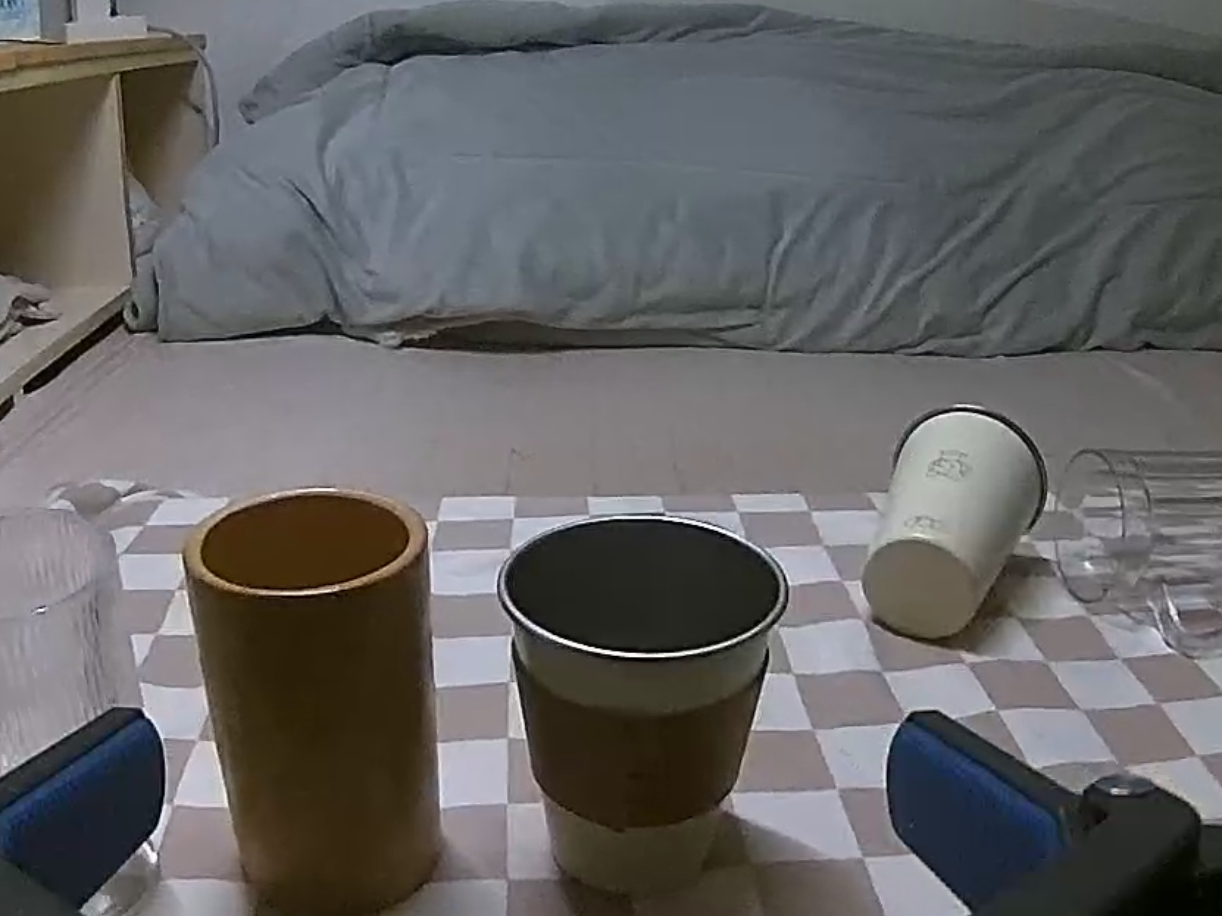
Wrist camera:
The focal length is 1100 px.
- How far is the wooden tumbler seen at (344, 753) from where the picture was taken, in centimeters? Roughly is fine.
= 30
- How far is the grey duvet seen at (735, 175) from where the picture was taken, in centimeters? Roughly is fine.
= 116
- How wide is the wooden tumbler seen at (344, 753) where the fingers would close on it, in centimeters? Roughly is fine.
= 6
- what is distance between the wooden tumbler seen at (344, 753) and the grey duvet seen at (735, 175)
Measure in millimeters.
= 986
